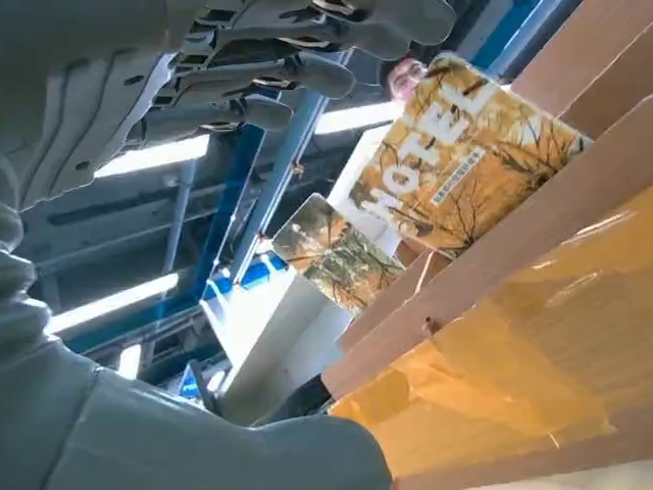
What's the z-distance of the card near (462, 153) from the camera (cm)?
About 11.0 cm from the camera.
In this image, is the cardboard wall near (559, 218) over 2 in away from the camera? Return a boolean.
true
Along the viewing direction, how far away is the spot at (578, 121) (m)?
Depth: 0.115 m.
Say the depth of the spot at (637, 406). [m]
Roughly 0.103 m.
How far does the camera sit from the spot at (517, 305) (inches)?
Approximately 4.7 in.
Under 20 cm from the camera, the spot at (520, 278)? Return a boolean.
true
